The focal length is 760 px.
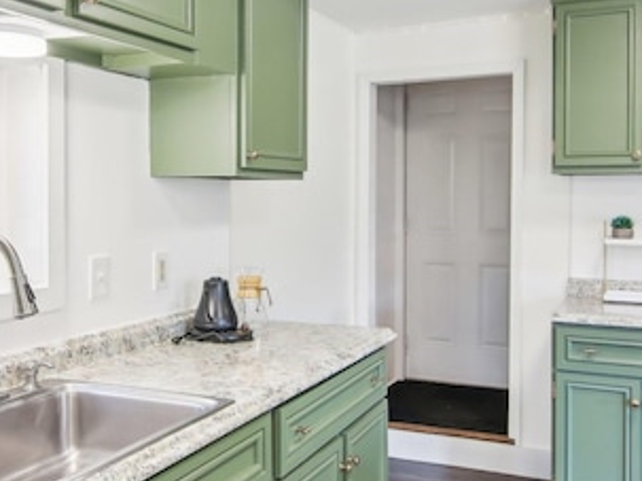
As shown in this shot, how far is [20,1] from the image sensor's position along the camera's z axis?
1501 mm

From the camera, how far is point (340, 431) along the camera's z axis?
7.36 feet

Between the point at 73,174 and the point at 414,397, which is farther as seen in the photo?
the point at 414,397

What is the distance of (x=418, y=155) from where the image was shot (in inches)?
194

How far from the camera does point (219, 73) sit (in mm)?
2282

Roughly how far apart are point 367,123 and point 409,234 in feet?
3.79

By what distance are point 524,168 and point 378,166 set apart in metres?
0.99

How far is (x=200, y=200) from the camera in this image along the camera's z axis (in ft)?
8.71

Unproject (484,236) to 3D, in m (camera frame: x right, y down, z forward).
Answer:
(1.01, -0.03, 4.81)

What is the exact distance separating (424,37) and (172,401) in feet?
8.83

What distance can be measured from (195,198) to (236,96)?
0.47m

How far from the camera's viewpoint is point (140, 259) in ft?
7.74

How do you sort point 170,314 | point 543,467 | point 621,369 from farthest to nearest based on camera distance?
point 543,467 > point 621,369 > point 170,314

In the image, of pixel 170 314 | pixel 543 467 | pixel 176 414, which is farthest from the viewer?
pixel 543 467

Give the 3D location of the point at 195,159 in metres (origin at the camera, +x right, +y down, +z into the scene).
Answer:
(-0.39, -0.25, 2.35)

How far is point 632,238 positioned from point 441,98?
1.75 m

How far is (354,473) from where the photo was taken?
7.79 feet

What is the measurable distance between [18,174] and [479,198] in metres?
3.34

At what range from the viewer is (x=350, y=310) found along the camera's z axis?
13.3ft

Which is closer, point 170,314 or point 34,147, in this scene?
point 34,147

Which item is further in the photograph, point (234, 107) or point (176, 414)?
point (234, 107)

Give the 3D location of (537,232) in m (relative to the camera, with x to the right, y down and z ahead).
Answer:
(1.03, -0.04, 3.69)

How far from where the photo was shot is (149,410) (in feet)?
5.85
